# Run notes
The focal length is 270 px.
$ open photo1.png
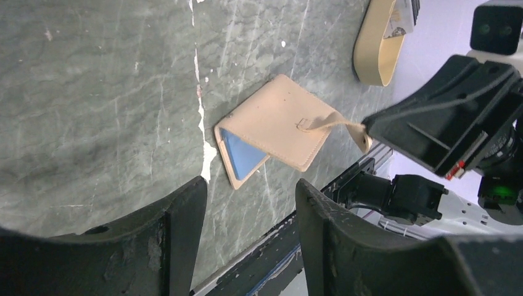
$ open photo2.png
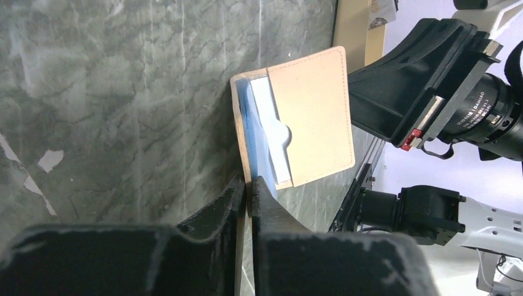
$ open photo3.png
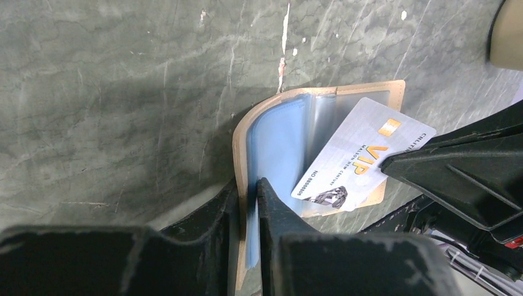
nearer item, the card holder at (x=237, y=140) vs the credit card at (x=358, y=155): the card holder
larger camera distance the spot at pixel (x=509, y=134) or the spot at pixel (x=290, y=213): the spot at pixel (x=509, y=134)
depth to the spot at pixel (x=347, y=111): 7.3 inches
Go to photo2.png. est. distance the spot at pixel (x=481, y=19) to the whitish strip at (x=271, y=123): 7.3 inches
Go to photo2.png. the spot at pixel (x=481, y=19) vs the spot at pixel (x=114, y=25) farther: the spot at pixel (x=481, y=19)
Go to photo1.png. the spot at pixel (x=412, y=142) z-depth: 8.9 inches
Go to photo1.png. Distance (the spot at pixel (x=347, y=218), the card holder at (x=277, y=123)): 6.2 inches
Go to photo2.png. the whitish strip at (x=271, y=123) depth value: 7.3 inches
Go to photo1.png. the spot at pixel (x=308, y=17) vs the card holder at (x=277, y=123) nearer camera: the card holder at (x=277, y=123)
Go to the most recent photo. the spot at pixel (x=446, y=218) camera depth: 16.5 inches
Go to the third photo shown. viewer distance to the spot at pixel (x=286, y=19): 5.6 inches
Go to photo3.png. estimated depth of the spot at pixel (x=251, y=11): 5.1 inches
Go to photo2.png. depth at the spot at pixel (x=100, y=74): 4.4 inches
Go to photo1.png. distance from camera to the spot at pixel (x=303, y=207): 4.7 inches
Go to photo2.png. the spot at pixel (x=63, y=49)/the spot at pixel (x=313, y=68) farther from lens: the spot at pixel (x=313, y=68)
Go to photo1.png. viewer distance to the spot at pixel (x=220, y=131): 9.4 inches
